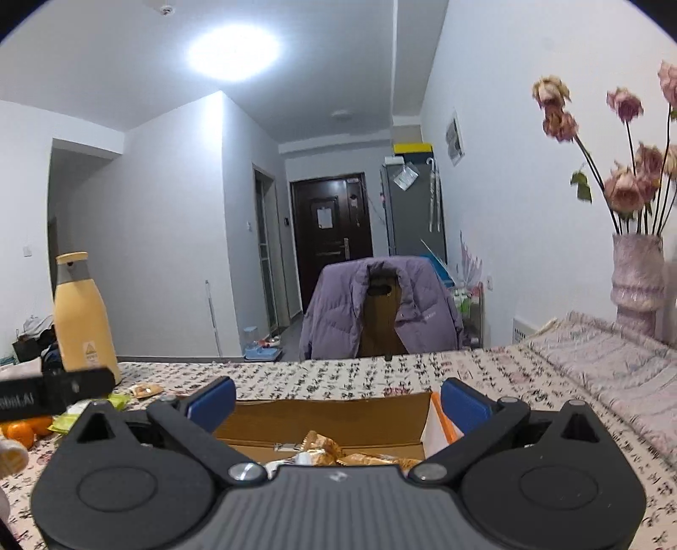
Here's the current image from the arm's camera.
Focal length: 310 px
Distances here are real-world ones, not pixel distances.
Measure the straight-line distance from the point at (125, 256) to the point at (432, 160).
~3.31 meters

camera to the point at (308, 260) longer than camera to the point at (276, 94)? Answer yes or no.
yes

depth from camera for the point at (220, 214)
~2.61 meters

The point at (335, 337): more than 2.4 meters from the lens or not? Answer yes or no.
no

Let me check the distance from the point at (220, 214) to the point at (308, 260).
~2.28 meters

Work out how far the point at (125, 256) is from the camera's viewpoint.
~2.77 meters

